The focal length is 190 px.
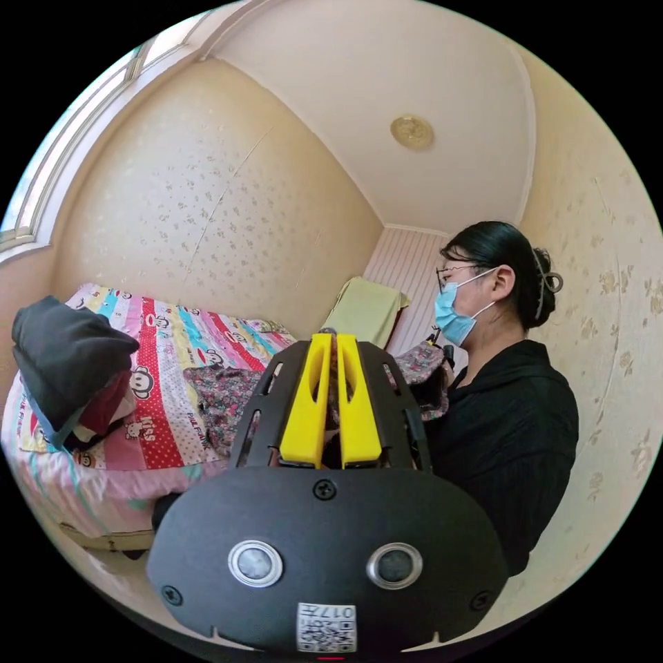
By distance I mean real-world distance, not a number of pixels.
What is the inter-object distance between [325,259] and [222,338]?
6.286 ft

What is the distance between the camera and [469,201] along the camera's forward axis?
1.916 metres

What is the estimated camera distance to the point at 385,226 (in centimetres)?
342.6

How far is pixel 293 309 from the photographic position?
274.9 centimetres

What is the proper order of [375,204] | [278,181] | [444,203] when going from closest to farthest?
[278,181] < [444,203] < [375,204]

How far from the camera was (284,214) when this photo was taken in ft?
6.476

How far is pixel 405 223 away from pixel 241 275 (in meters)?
3.056

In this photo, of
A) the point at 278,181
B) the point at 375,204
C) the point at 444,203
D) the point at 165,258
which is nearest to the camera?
the point at 165,258

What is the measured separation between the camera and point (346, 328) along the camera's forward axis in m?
3.043

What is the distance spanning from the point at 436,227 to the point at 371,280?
1.572m

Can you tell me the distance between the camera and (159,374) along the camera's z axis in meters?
0.697

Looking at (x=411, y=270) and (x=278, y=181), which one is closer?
(x=278, y=181)

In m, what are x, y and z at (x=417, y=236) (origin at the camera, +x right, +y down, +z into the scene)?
(1.563, -1.887, 3.136)

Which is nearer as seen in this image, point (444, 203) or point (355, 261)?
point (444, 203)

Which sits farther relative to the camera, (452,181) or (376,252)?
(376,252)

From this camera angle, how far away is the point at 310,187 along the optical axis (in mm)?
2003

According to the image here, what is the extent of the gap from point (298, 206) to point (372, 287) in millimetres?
1668

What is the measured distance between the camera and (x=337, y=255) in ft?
9.467

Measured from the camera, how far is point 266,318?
2.477 metres

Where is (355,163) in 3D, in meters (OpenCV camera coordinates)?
(0.315, -2.477, 2.094)

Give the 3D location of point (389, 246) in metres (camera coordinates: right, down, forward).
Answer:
(1.069, -1.736, 3.349)

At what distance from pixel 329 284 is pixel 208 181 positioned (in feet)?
7.245

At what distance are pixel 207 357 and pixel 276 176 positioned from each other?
1994 mm
